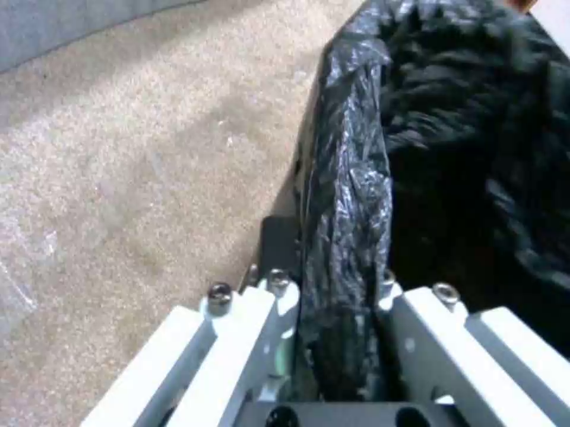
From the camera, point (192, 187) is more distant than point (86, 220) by 6 cm.
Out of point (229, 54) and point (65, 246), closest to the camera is point (65, 246).
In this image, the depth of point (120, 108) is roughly 36 cm.
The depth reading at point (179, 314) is 8 cm.
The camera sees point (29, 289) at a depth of 27 cm.
